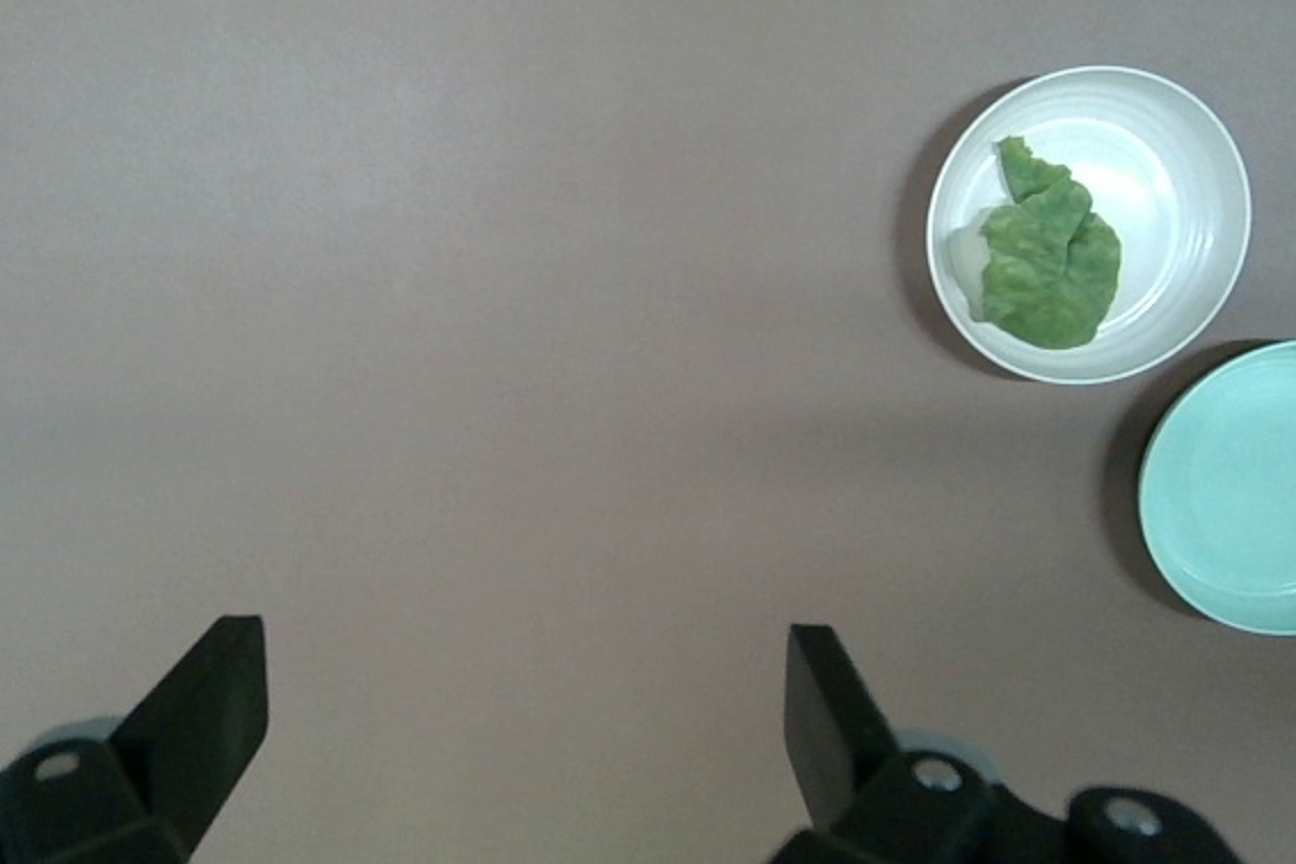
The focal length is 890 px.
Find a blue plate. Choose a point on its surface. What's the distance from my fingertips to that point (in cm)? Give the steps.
Where the fingertips would meet: at (527, 667), depth ~ 16.4 cm
Blue plate: at (1224, 476), depth ~ 58.1 cm
Ahead = object depth - fingertip depth = 58.1 - 16.4 = 41.7 cm
Right of the fingertips ~ 43.5 cm
Down from the fingertips ~ 3.3 cm
Straight-line distance = sqrt(ahead**2 + right**2 + down**2) = sqrt(41.7**2 + 43.5**2 + 3.3**2) = 60.3 cm
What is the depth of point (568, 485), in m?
0.611
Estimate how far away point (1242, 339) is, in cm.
57.9
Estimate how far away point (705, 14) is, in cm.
56.4
